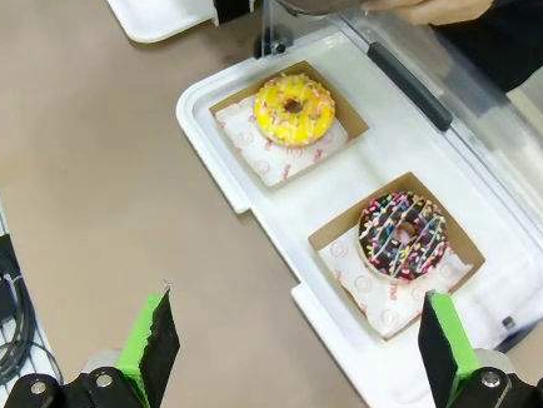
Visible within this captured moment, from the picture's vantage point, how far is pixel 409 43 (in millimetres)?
363

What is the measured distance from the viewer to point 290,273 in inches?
18.53

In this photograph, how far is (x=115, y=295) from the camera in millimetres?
462

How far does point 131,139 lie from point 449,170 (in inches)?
15.44

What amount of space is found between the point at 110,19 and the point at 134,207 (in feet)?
1.091

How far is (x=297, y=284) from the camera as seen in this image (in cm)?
46.6

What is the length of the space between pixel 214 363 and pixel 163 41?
44.1 centimetres

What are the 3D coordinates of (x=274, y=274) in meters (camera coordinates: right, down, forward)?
(0.003, 0.074, 0.470)

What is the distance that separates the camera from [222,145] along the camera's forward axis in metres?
0.516

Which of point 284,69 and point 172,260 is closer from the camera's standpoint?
point 172,260

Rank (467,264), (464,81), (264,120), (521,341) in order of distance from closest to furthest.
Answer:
1. (464,81)
2. (521,341)
3. (467,264)
4. (264,120)

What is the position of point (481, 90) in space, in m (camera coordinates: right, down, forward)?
(0.178, -0.095, 0.348)

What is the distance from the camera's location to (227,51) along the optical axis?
0.601 meters

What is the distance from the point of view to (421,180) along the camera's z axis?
46.7cm

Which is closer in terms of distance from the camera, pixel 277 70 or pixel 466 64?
pixel 466 64

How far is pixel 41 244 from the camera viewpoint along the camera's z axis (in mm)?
486

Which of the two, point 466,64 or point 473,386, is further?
point 466,64

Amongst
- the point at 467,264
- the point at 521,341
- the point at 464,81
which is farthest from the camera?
the point at 467,264

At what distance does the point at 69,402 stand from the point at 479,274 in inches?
18.22

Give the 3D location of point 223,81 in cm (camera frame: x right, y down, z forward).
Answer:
(-6.0, -15.0, 54.5)

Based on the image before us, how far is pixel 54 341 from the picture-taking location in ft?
1.444

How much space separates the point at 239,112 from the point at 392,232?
232mm

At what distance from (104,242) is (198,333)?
0.149 metres
